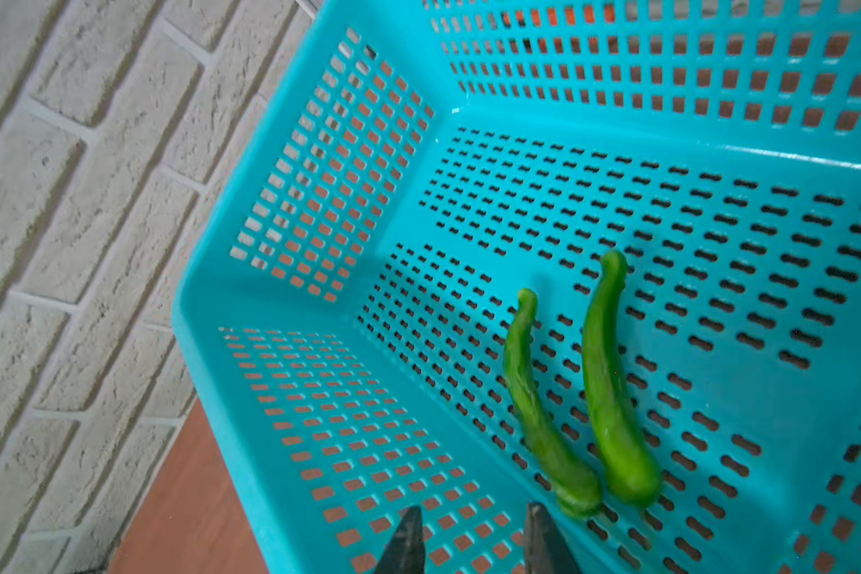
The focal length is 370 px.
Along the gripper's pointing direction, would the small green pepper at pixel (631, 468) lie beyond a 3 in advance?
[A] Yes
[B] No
B
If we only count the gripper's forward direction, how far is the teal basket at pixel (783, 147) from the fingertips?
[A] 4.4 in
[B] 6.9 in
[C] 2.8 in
A
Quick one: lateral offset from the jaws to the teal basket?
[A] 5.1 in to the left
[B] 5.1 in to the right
B
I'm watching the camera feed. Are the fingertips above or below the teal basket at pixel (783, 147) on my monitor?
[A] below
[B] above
A
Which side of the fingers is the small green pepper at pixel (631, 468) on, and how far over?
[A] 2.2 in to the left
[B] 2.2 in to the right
B
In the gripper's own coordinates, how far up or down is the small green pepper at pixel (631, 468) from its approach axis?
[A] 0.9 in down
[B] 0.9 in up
A
